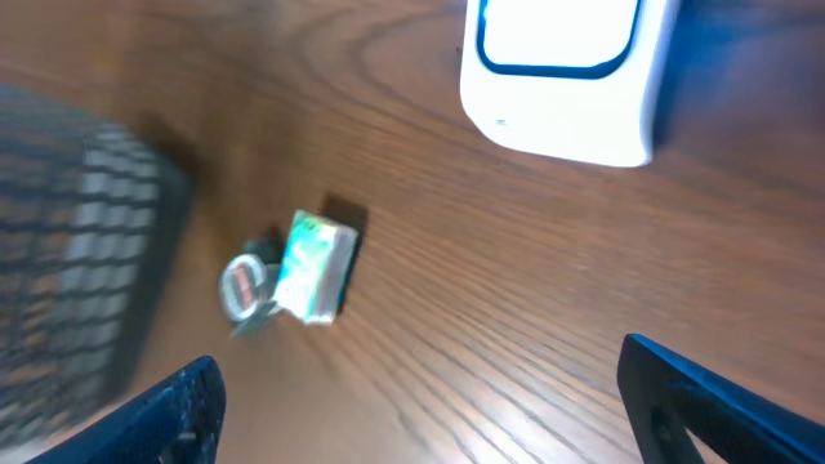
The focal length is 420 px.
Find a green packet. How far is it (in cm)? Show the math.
Pixel: (316, 263)
Edges: (302, 320), (327, 219)
Apparent span = sqrt((327 - 302)^2 + (320 - 219)^2) = 104 px
Physical span: about 7.7 cm
Depth = focal length * physical span / apparent span = 420 * 7.7 / 104 = 31.1 cm
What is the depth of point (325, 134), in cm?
35.8
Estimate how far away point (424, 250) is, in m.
0.288
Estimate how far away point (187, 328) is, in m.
0.458
